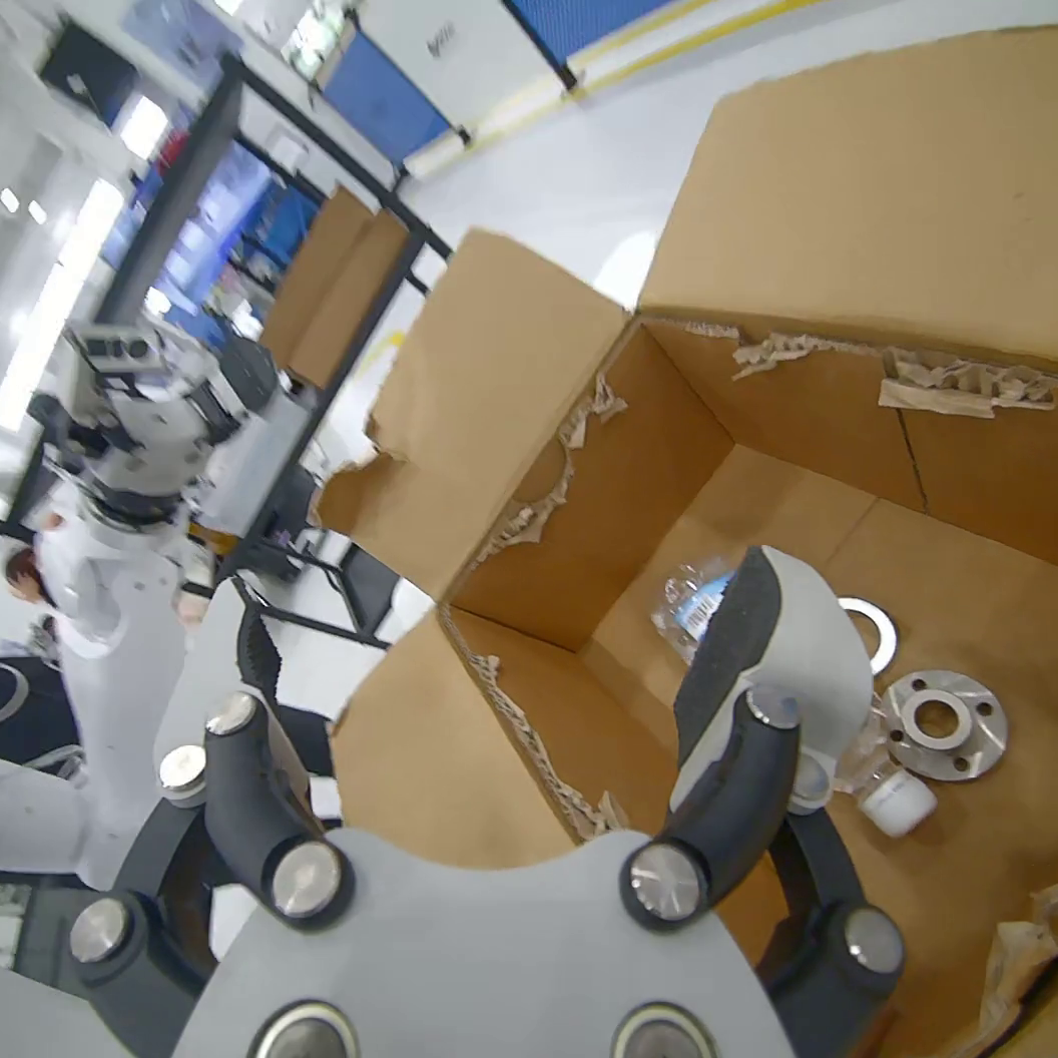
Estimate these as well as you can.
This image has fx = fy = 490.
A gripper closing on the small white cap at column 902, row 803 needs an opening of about 3.1 cm.
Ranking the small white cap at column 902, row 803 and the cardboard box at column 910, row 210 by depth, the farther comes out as the small white cap.
